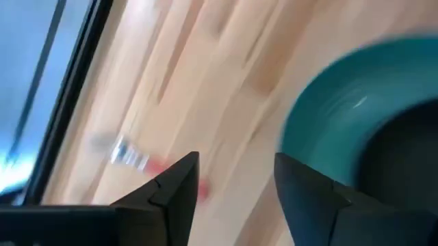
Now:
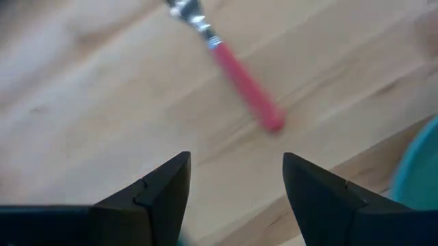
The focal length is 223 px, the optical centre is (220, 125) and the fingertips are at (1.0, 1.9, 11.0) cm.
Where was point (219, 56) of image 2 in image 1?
[150, 169]
